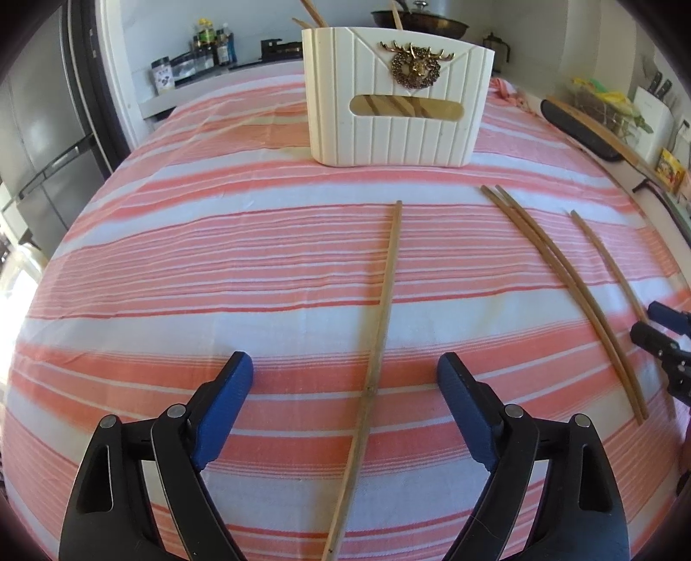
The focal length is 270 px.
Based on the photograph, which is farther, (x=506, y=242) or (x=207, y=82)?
(x=207, y=82)

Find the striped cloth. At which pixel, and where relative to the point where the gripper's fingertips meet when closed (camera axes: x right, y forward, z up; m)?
[173,268], offset (-0.112, 0.020, 0.046)

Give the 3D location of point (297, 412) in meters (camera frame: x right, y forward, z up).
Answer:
(-0.019, 0.103, -0.054)

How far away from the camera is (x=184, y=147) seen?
27.4cm

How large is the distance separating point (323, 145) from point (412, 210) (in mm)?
96

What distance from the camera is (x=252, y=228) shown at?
6.69 inches

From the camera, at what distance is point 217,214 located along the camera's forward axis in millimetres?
180

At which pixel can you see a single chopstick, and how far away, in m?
(380,328), 0.126 m

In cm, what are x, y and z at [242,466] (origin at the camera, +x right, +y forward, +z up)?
(-4.2, 8.7, -7.6)

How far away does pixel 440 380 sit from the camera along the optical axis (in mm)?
105

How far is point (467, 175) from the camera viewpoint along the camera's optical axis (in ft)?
0.69

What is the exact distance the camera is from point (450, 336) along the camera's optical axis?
12.2 cm

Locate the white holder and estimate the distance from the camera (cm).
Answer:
(397,130), 18.9 cm

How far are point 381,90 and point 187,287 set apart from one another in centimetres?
19.4

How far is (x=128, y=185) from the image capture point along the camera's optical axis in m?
0.23

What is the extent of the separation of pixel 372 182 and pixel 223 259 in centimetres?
12.5

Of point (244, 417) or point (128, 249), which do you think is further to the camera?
point (128, 249)

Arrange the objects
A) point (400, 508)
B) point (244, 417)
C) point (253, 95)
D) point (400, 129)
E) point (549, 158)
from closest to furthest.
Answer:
point (400, 508), point (244, 417), point (400, 129), point (549, 158), point (253, 95)

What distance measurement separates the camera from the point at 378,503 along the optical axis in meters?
0.08

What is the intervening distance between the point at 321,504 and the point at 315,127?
24.6 cm
